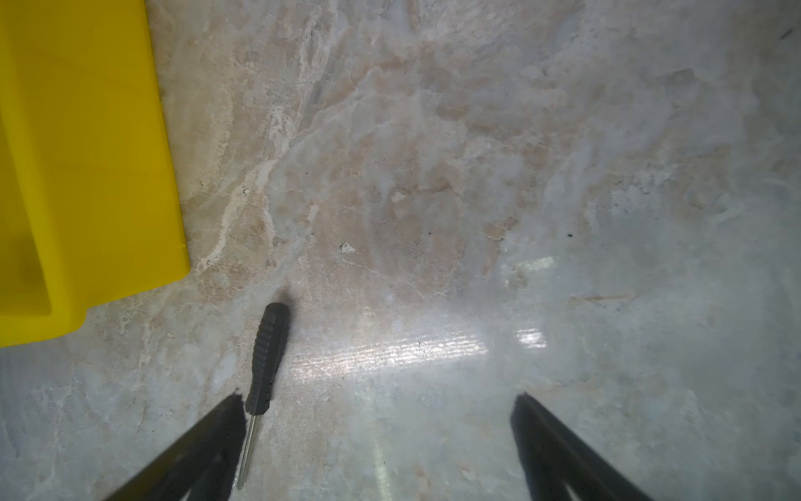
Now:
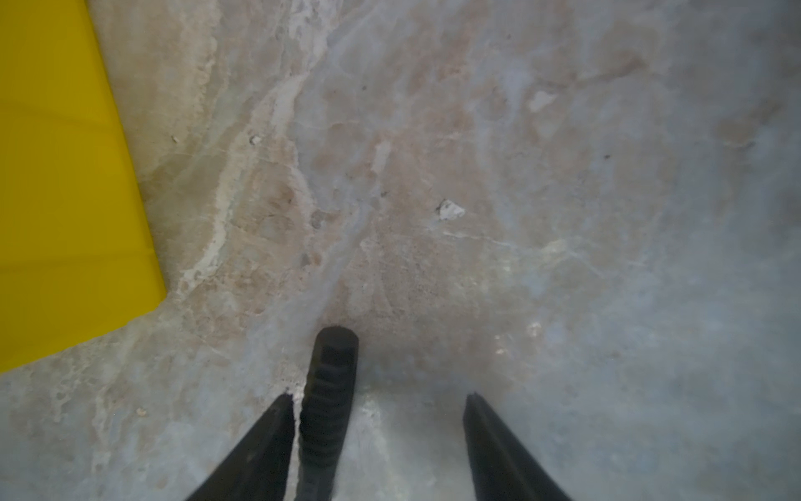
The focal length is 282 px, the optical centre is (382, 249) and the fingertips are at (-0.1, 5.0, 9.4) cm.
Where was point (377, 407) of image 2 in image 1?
[300, 352]
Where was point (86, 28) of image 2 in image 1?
[159, 113]
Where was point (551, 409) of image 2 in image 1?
[392, 366]
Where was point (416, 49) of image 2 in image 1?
[335, 157]
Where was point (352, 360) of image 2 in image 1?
[285, 321]
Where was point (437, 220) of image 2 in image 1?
[340, 253]
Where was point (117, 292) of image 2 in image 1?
[165, 267]
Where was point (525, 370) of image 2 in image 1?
[380, 342]
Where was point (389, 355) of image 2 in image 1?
[309, 324]
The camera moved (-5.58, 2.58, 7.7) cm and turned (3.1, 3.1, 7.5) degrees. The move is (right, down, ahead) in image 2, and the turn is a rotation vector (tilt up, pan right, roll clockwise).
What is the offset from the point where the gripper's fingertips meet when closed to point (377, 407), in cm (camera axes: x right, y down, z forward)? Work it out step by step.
In image 1: (300, 352)
Lens distortion: small
With the camera's turn undone = (300, 352) rotated by (-3.1, -3.1, -7.5) degrees = (297, 383)
Parallax in x = 297 - 377 = -80 px
Pixels from centre = 297 - 382 = -85 px
Depth = (focal length * move right - pixels from centre * move ahead) / parallax = (282 * (-5.58) - (-85) * 7.7) / (-80) = (-1573.56 - (-654.5)) / (-80) = -919.06 / (-80) = 11.5 cm
Right of the camera ≈ -0.2 cm
Down from the camera ≈ 6.1 cm
Offset = (right, down, depth) - fingertips = (-0.2, 6.1, 11.5) - (-0.1, 5.0, 9.4) = (-0.1, 1.1, 2.1) cm
Between the fingers? maybe
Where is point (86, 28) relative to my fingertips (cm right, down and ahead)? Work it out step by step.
In image 1: (159, 113)
Lens distortion: small
With the camera's turn undone = (159, 113) rotated by (-3.1, -3.1, -7.5) degrees = (123, 157)
Parallax in y = 157 - 28 = 129 px
Pixels from centre = 157 - 249 = -92 px
Depth = (focal length * move down - pixels from centre * move ahead) / parallax = (282 * 2.58 - (-92) * 7.7) / 129 = (727.56 - (-708.4)) / 129 = 1435.96 / 129 = 11.1 cm
Right of the camera ≈ -11.7 cm
Down from the camera ≈ -8.2 cm
Offset = (right, down, depth) - fingertips = (-11.7, -8.2, 11.1) - (-0.1, 5.0, 9.4) = (-11.6, -13.2, 1.7) cm
Between the fingers? no
